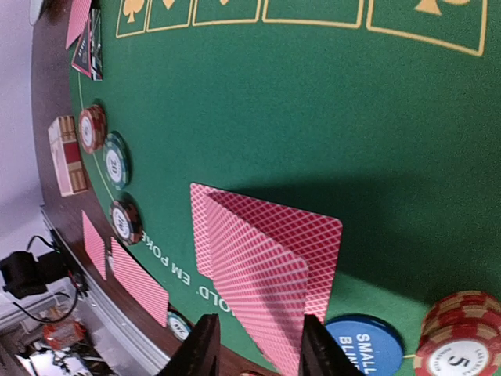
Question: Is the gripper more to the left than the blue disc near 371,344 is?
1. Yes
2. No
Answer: 1

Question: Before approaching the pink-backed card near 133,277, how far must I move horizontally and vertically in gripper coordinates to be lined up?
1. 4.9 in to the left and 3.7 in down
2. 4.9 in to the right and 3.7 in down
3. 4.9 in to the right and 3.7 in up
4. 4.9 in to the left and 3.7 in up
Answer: 1

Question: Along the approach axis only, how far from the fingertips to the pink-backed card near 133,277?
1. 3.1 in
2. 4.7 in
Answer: 2

